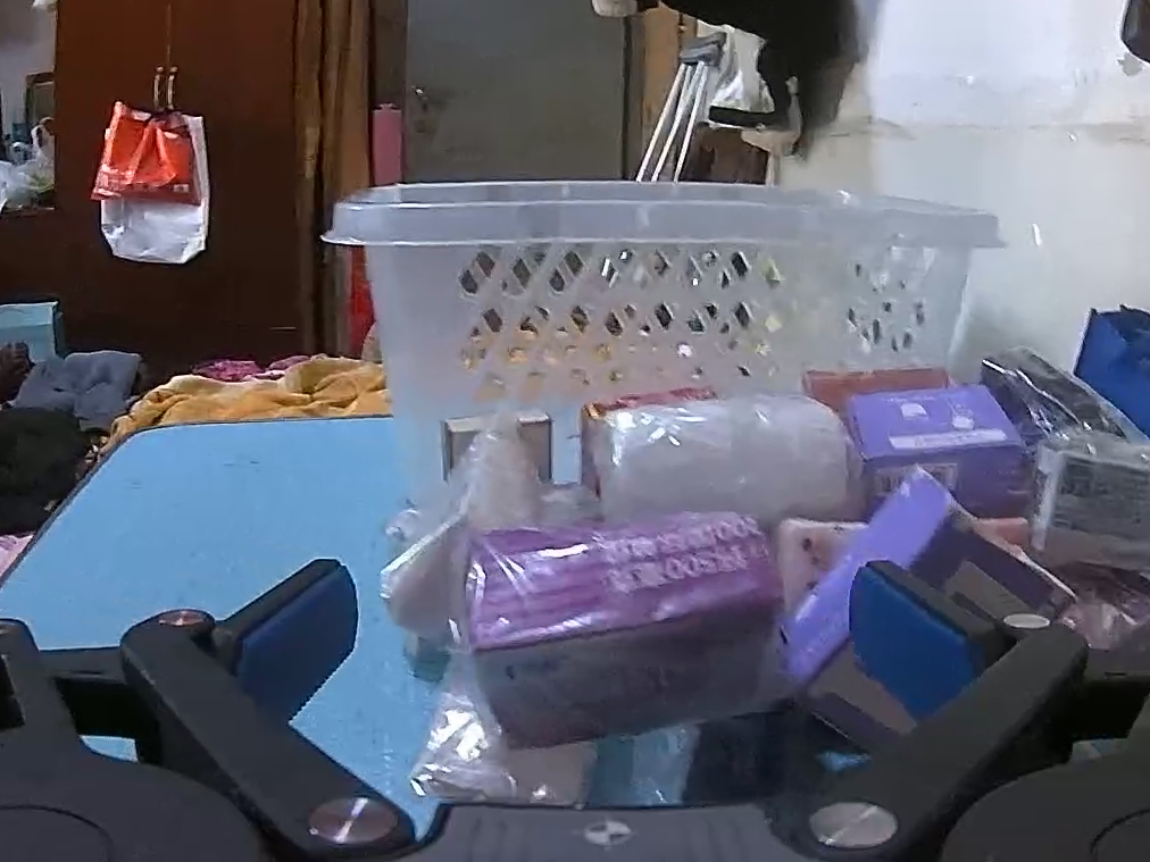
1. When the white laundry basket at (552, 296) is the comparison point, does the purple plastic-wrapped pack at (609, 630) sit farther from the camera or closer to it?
closer
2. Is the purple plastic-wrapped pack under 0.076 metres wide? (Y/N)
Y
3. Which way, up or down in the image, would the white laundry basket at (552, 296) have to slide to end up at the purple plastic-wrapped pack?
down
